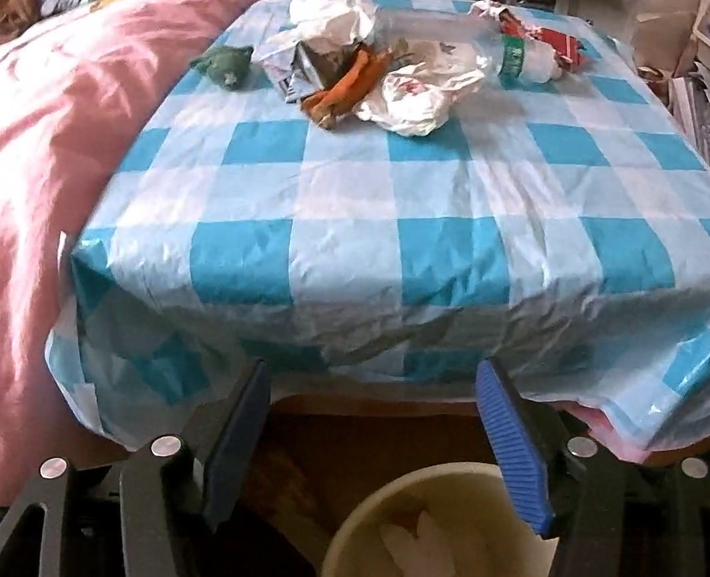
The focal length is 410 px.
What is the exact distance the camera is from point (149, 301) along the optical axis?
23.2 centimetres

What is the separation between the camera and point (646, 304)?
0.204 meters

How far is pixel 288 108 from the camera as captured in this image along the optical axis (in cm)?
30.0

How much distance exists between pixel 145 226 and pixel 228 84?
0.167 metres

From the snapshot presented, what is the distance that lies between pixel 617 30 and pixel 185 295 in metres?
1.159

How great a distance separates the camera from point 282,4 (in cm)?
46.2

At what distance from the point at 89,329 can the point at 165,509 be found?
21.0 centimetres

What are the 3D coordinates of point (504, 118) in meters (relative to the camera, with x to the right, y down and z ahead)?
(0.118, -0.134, 0.291)

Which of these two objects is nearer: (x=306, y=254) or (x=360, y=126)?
(x=306, y=254)

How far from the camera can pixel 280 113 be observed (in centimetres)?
29.6

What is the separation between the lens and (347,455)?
52.2cm

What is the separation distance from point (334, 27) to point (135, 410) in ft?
1.010

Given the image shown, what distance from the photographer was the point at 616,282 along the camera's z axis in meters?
0.198

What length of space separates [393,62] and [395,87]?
0.064 meters

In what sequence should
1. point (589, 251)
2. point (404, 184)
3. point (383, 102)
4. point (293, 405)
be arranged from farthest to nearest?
1. point (293, 405)
2. point (383, 102)
3. point (404, 184)
4. point (589, 251)

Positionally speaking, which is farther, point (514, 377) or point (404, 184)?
point (514, 377)

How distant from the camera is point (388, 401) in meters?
0.370

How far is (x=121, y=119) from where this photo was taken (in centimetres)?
28.4

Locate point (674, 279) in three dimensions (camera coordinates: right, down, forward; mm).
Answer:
(194, -2, 195)

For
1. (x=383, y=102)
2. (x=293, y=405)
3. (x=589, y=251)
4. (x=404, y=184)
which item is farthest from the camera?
(x=293, y=405)

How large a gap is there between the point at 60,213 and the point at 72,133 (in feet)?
0.257

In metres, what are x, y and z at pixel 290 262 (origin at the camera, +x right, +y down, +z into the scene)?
(-0.033, -0.013, 0.210)

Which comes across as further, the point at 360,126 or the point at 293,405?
the point at 293,405
